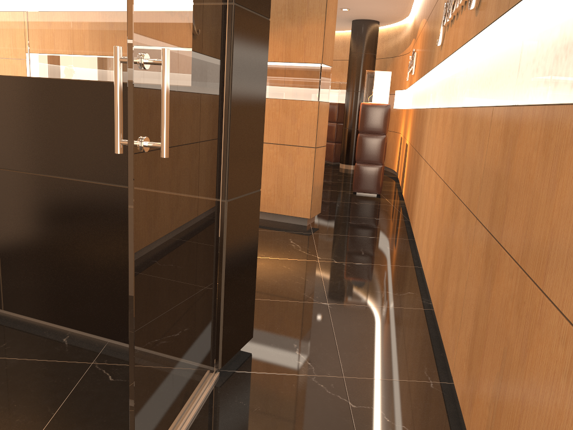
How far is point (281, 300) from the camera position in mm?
3612

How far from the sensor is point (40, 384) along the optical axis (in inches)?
94.4

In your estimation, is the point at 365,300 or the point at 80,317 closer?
the point at 80,317

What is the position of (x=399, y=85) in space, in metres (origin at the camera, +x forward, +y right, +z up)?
(11.04, 2.51, 2.88)

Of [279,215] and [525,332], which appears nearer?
[525,332]

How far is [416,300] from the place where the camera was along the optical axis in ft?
12.5

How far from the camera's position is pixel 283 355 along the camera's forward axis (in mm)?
2834

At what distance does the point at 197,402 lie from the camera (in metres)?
2.31

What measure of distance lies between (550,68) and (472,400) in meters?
1.33

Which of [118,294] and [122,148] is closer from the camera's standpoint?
[122,148]

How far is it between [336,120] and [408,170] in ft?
17.2

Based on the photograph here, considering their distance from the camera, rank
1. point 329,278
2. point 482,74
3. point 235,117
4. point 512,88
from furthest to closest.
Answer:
point 329,278 → point 482,74 → point 235,117 → point 512,88

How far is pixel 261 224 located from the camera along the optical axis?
5.82 m

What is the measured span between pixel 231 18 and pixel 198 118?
54 cm

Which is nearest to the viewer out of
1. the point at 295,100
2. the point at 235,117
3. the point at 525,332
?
the point at 525,332

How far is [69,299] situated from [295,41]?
3.83 meters

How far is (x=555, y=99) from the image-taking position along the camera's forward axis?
1.46 metres

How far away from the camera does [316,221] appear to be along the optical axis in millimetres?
6168

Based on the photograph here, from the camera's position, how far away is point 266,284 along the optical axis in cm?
393

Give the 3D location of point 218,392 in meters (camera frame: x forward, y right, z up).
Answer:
(2.44, -0.33, -0.87)

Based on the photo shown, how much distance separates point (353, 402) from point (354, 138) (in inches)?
373

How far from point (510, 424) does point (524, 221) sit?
637mm

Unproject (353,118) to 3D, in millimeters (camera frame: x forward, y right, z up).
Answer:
(11353, 1530, 2196)
